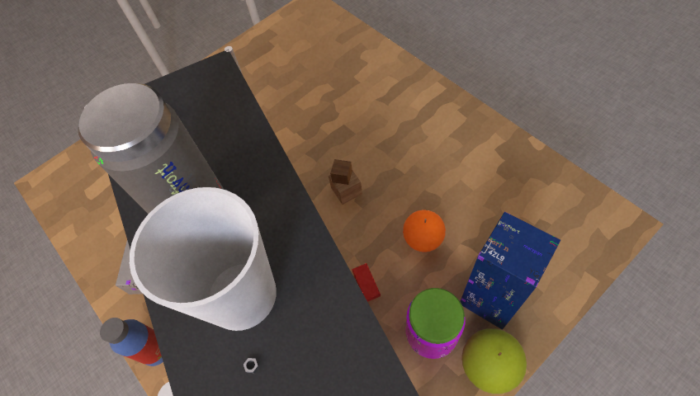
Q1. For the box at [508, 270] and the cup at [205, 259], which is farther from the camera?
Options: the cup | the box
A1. the box

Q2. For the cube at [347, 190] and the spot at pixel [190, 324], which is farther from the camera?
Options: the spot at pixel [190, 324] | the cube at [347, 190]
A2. the cube at [347, 190]

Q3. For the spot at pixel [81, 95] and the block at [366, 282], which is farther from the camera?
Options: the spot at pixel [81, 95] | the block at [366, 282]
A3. the spot at pixel [81, 95]

